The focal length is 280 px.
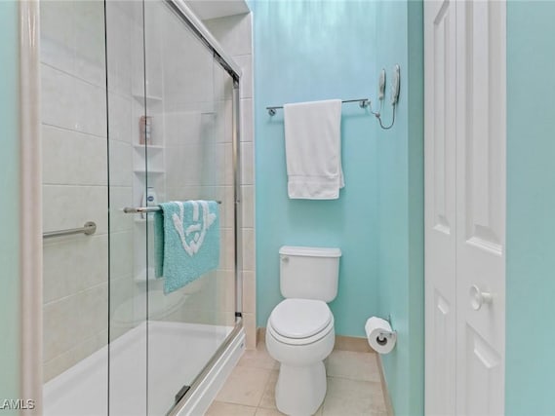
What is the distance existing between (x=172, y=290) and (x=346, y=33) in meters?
1.90

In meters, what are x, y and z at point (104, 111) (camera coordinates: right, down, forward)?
(-0.93, -0.52, 1.50)

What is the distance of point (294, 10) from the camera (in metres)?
1.93

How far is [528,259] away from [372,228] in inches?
57.2

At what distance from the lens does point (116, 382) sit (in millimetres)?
1236

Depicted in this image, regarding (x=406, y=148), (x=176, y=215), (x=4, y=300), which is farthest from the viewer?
(x=176, y=215)

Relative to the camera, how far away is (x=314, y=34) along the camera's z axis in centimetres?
191

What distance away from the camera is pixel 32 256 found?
455 mm

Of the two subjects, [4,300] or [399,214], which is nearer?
[4,300]

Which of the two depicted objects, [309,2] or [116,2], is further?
[309,2]

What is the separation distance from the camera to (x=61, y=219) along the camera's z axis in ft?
4.34

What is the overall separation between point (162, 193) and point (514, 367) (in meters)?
1.43

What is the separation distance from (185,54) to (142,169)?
28.1 inches

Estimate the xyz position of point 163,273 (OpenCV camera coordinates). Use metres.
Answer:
(-0.50, 0.29, 1.23)

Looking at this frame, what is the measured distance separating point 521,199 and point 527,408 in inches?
12.6

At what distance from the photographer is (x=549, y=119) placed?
1.22 feet

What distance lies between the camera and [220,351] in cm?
166

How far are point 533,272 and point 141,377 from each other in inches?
58.3

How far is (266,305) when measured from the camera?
2.00m

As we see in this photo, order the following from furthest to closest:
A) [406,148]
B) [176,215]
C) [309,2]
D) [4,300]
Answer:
[309,2] > [176,215] > [406,148] > [4,300]

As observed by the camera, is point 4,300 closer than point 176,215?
Yes

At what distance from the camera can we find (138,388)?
1246mm

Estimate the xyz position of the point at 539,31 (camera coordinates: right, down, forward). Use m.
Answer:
(0.36, -0.24, 0.38)
